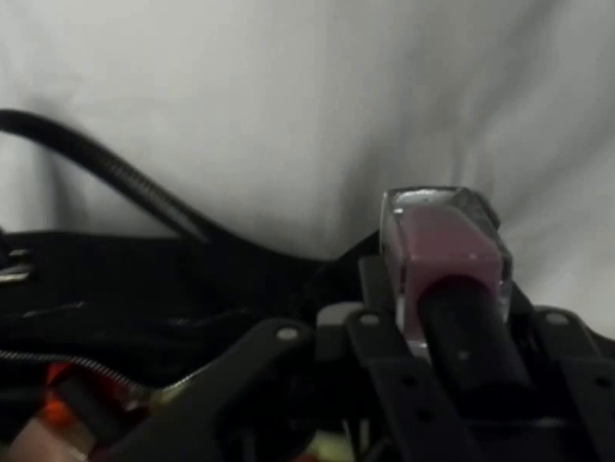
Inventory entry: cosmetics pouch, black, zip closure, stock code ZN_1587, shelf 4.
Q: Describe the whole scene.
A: A dark gripper holds a small clear bottle with pinkish-mauve contents and a black cap. Below it is an open black bag with a zipper and a strap, with some colorful items inside. The background is a pale, slightly wrinkled cloth.
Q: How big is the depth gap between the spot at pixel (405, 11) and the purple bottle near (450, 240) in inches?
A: about 4.6 in
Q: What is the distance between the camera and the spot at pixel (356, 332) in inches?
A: about 4.8 in
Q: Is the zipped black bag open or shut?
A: The black bag is open, with some of its contents showing.
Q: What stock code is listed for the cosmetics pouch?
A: ZN_1587
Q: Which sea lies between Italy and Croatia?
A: The Adriatic Sea
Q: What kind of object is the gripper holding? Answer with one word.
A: Bottle
